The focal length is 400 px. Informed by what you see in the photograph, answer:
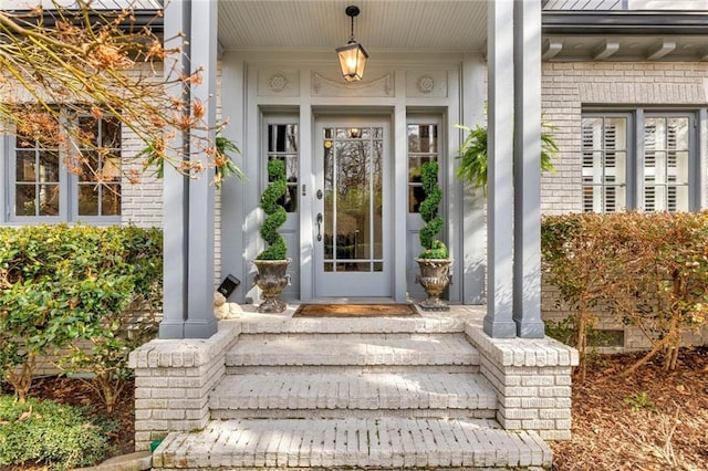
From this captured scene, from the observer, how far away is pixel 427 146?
15.4ft

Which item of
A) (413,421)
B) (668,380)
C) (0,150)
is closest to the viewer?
(413,421)

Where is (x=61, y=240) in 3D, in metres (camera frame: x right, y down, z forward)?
(-2.29, 0.04, 3.11)

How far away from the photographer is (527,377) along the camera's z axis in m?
2.62

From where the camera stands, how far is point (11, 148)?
439 cm

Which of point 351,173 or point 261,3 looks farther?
point 351,173

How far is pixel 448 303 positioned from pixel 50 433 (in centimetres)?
358

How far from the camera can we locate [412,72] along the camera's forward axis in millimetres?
4473

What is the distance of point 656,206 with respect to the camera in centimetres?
461

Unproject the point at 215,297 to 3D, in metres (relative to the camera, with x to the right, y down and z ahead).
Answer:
(-1.27, 0.57, 3.62)

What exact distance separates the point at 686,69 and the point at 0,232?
689cm

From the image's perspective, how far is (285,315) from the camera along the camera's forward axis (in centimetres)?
377

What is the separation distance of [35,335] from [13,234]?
823 mm

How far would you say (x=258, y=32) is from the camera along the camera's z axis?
4062 mm

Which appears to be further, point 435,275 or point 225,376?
point 435,275

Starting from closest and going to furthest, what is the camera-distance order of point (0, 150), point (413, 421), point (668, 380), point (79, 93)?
point (79, 93) → point (413, 421) → point (668, 380) → point (0, 150)

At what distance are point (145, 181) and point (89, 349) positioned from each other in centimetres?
182

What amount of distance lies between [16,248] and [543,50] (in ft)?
17.1

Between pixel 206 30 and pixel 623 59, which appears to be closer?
pixel 206 30

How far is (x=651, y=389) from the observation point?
133 inches

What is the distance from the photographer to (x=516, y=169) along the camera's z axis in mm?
3010

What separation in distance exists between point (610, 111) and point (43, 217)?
21.4 feet

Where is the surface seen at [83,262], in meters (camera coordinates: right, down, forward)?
(-2.07, 0.21, 3.03)
